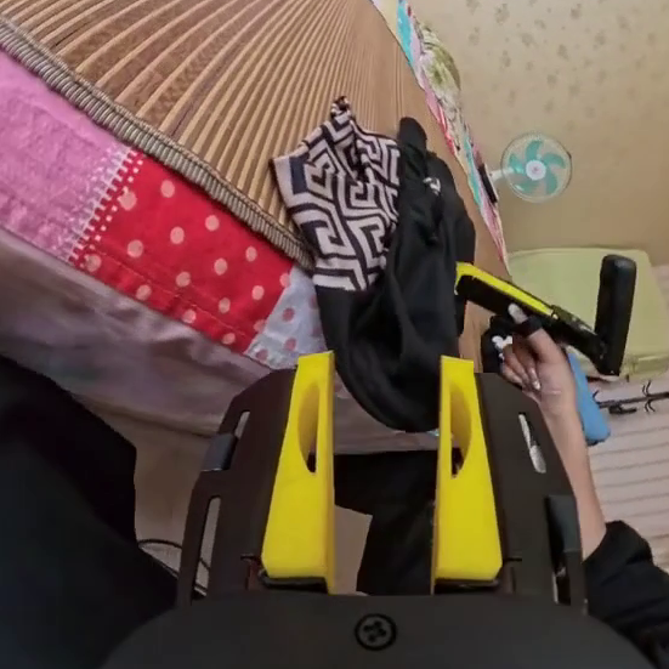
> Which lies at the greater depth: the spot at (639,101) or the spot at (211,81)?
The spot at (639,101)
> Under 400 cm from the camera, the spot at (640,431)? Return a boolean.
True
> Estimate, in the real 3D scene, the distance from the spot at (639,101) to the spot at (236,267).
223.5 cm
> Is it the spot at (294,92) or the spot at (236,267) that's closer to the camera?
The spot at (236,267)
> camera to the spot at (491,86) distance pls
135.4 cm
